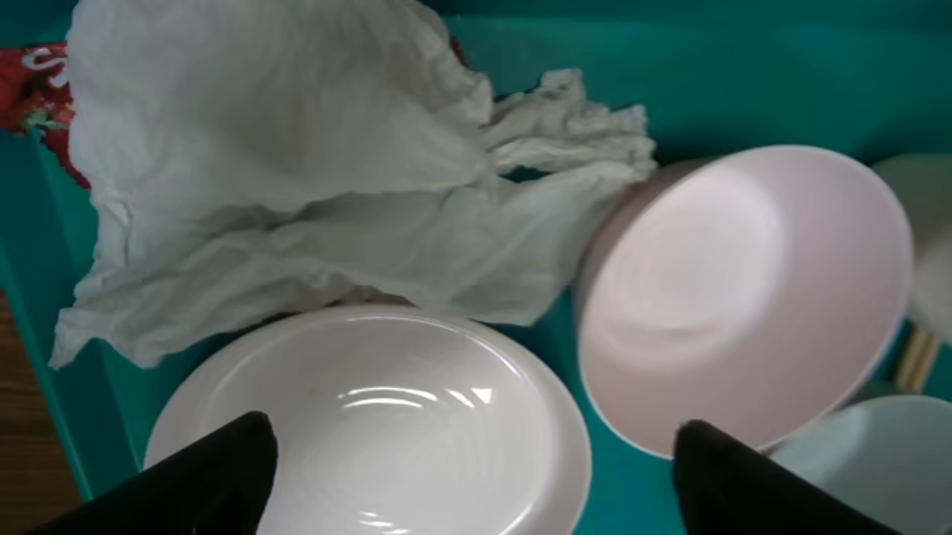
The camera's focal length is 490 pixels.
Input: Does a rightward nudge carry the red wrapper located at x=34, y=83 toward the centre or away from the centre of the image?
Output: Toward the centre
Input: Someone sees this photo directly on a screen. Which half, right or left, should they look at to find the red wrapper?
Output: Left
